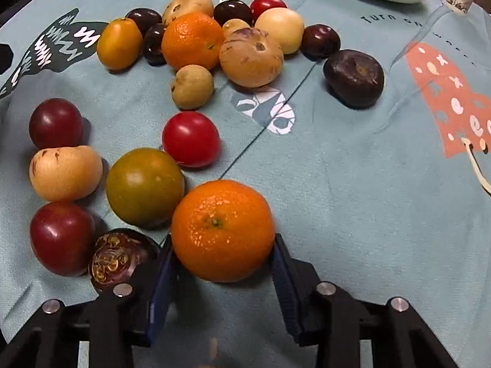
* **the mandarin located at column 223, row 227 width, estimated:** 44 mm
